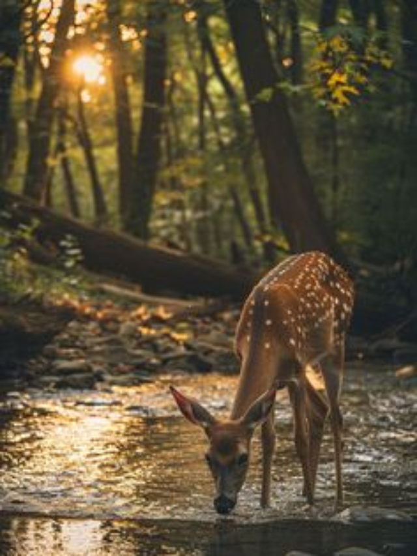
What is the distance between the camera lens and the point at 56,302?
19.7 m

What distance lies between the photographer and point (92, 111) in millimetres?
35750

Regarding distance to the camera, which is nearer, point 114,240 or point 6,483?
point 6,483

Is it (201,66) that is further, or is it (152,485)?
(201,66)

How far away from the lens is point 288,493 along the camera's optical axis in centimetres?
948

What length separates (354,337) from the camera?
61.8 feet

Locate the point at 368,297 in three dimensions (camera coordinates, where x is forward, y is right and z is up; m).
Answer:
(18.66, 2.17, -0.27)

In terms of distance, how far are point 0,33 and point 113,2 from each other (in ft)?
14.7

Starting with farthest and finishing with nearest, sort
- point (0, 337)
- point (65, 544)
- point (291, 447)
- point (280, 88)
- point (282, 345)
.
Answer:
point (280, 88) > point (0, 337) > point (291, 447) > point (282, 345) > point (65, 544)

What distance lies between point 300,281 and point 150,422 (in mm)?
3278

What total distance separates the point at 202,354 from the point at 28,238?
10.4ft

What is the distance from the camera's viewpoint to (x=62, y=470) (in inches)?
397

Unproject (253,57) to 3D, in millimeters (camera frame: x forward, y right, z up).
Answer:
(18312, 603, 2943)

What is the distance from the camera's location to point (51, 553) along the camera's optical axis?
7.39 meters

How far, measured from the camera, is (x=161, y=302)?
68.8 ft

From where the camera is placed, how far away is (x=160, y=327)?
778 inches

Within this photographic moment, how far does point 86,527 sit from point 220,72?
2617 cm

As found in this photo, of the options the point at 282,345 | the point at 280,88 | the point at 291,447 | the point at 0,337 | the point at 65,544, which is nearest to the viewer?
the point at 65,544

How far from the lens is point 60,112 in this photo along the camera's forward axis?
29156 mm

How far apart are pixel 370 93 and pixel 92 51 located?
4.78 metres

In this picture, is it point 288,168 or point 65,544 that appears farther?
point 288,168

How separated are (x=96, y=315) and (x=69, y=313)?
15.9ft

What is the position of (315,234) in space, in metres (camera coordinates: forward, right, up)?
(18.50, 1.43, 0.59)
